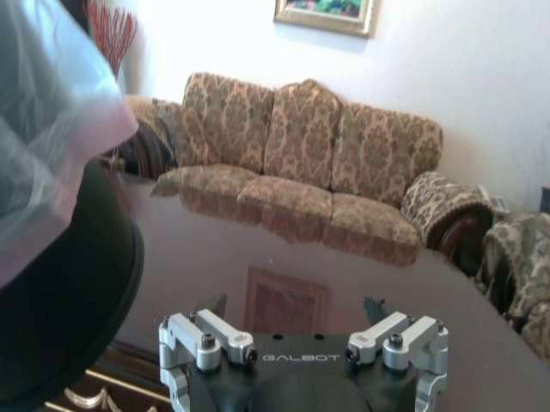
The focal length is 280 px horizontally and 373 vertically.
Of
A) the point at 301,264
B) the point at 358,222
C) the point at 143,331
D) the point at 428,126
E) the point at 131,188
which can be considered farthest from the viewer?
the point at 428,126

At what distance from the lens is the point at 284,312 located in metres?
0.688

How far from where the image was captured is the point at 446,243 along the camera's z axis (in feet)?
5.014

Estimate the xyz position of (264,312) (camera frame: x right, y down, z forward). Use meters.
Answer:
(-0.031, 0.185, 0.669)

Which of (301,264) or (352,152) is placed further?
(352,152)

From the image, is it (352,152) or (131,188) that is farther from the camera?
(352,152)

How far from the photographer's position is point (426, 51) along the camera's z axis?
2.208m

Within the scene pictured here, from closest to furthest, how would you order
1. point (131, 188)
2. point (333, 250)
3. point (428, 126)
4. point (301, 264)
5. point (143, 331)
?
point (143, 331) → point (301, 264) → point (333, 250) → point (131, 188) → point (428, 126)

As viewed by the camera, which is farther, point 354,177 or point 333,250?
point 354,177

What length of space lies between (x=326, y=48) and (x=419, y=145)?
0.969 meters

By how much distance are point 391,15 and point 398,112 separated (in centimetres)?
61.5

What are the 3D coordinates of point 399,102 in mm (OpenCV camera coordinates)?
(1006, -665, 2305)

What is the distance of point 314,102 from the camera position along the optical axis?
7.123ft

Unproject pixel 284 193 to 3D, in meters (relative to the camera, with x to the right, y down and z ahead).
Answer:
(0.046, -0.076, 1.729)

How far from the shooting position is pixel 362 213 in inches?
66.43

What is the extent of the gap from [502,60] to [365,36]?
1.029m

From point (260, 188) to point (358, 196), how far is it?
0.783 m

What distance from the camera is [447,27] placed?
2156 mm

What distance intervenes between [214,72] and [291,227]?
1.792 metres

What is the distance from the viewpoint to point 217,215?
1164 millimetres

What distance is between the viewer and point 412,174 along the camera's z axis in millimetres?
2039

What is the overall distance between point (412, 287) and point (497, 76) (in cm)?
200.8

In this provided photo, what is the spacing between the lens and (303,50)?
7.815 feet
